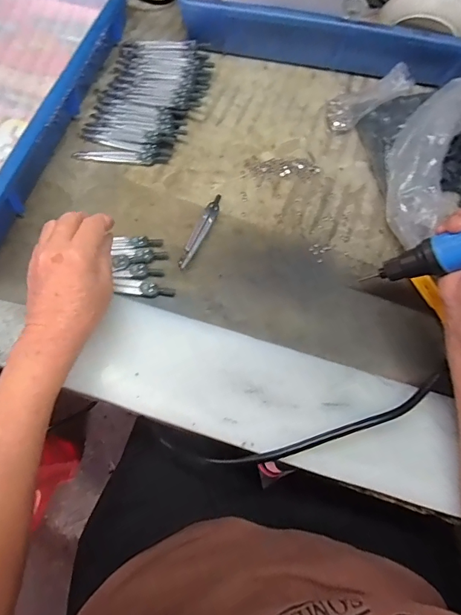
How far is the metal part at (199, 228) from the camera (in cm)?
43.9
